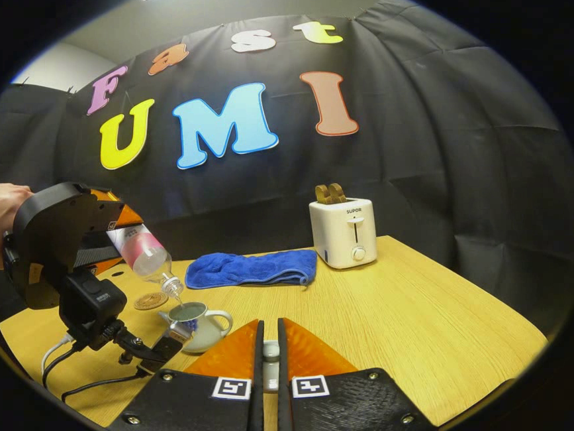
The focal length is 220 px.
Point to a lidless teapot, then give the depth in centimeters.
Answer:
(198, 321), 21.3 centimeters

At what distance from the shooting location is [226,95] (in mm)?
617

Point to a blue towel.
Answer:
(253, 269)

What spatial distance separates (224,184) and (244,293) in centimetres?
40.0

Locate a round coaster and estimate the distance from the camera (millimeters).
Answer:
[150,300], 376 millimeters

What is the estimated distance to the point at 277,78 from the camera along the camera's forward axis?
605 mm

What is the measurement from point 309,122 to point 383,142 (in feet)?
0.85

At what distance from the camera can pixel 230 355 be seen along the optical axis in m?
0.08

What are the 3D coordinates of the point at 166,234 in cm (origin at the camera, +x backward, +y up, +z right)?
(-67.1, -7.1, -43.5)

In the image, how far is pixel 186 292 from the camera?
42.7cm

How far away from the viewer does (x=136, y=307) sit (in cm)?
33.8

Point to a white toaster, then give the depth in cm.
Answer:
[343, 233], 43.3 cm

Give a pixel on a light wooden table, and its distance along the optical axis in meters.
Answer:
(406, 317), 0.226 meters

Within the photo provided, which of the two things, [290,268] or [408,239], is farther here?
[408,239]

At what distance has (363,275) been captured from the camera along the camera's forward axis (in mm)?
397

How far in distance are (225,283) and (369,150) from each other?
0.62 metres

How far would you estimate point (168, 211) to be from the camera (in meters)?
0.66

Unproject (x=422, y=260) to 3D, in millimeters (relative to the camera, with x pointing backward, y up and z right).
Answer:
(-395, -108, 310)

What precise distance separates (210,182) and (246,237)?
0.24 meters

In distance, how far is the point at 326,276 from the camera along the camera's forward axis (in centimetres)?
43.0

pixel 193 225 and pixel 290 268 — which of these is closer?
pixel 290 268
